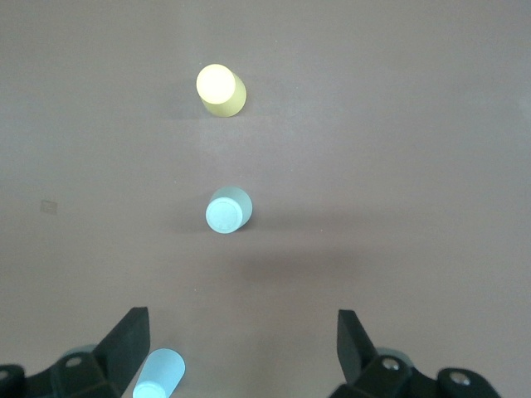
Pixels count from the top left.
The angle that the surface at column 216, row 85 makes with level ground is 6 deg.
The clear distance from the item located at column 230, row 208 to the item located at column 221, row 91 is 11.4 cm.
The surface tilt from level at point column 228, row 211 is 4 deg.
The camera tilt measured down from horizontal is 83 deg.
